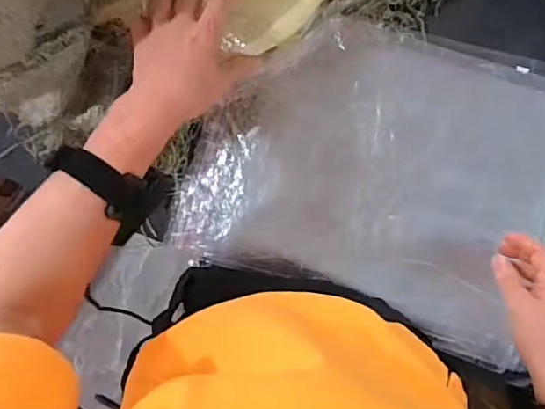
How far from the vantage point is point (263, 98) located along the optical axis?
1.830 ft

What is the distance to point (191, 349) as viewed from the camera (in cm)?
38.4

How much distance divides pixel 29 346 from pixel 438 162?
424 mm

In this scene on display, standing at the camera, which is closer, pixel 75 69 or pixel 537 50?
pixel 75 69

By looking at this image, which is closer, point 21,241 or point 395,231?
point 21,241

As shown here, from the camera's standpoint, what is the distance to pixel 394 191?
0.548 m

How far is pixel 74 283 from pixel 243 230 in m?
0.217

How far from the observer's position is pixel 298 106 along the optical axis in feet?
1.810

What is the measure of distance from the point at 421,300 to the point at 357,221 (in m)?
0.108

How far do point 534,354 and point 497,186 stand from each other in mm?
194

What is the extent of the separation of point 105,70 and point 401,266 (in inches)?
13.86

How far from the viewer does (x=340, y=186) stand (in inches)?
21.70

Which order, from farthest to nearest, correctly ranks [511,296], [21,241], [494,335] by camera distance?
1. [494,335]
2. [511,296]
3. [21,241]

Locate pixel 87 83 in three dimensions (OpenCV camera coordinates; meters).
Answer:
(-0.167, -0.109, 0.479)

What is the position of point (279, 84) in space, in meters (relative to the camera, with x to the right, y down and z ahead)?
(0.008, -0.129, 0.554)

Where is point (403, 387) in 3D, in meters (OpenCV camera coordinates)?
(0.068, 0.094, 0.262)

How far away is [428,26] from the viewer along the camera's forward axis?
1.833ft

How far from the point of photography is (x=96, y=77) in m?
0.483

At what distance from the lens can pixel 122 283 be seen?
54.28 inches

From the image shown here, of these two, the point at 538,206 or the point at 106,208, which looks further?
the point at 538,206

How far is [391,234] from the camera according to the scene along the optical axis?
1.786 feet

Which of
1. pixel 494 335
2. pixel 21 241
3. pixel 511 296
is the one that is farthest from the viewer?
pixel 494 335

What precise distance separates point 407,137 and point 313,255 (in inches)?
6.39
